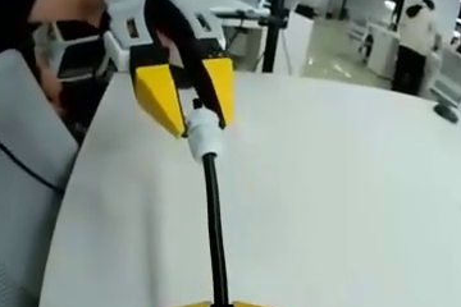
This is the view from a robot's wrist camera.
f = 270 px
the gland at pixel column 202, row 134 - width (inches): 0.8
